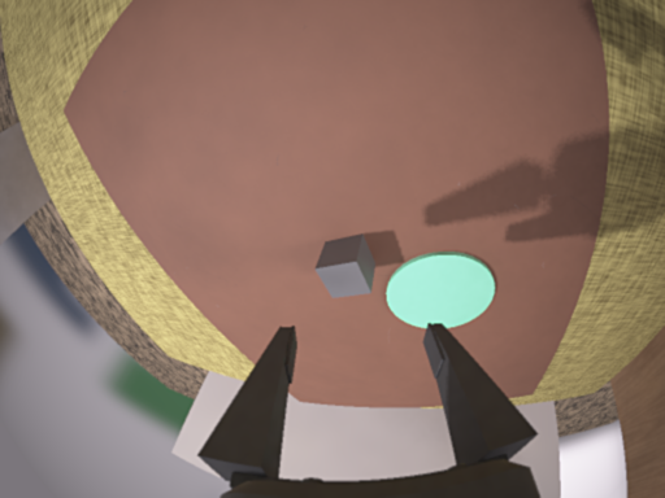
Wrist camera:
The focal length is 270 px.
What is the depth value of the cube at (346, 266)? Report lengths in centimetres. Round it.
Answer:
Depth: 16 centimetres.
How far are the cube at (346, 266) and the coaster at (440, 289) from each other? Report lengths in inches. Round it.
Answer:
Close to 3 inches.
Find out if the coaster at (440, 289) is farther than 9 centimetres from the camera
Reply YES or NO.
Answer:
YES
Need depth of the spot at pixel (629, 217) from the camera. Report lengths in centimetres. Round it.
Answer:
The spot at pixel (629, 217) sits about 11 centimetres away.
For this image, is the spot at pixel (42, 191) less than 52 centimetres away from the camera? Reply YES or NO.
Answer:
NO
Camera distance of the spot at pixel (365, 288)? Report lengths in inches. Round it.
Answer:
About 7 inches.
